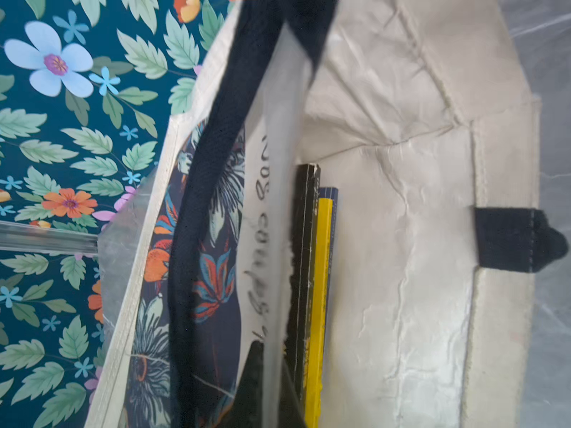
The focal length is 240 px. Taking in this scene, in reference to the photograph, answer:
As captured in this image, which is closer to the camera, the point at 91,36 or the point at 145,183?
the point at 91,36

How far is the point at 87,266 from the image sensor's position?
0.545 meters

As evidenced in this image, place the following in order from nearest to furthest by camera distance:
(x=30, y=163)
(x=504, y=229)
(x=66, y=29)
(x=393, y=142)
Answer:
(x=504, y=229)
(x=393, y=142)
(x=66, y=29)
(x=30, y=163)

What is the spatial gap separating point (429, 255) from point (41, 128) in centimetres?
53.3

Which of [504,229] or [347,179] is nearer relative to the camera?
[504,229]

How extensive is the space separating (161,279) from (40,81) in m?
0.349

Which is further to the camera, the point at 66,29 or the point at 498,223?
the point at 66,29

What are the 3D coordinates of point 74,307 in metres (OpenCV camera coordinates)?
(-0.457, 0.189, 0.483)

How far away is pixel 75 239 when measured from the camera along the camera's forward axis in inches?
20.89

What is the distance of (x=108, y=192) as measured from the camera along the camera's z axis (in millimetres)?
480

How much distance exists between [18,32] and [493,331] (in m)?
0.538

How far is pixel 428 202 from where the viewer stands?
192 millimetres

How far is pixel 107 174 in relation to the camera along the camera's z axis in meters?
0.450

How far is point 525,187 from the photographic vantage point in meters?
0.176

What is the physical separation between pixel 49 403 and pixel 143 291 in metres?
0.427

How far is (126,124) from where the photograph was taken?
1.300ft

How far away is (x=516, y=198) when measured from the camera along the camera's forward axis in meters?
0.176

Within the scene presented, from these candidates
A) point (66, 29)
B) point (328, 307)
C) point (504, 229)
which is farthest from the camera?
point (66, 29)

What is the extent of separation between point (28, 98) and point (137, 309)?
1.148ft

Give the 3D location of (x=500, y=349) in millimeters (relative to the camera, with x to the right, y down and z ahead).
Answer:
(135, 81, 161)

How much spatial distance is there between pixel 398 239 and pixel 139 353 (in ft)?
0.718

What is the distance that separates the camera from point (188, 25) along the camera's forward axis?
33.3cm

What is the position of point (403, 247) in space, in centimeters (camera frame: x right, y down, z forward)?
(9.4, 2.6, 20.0)
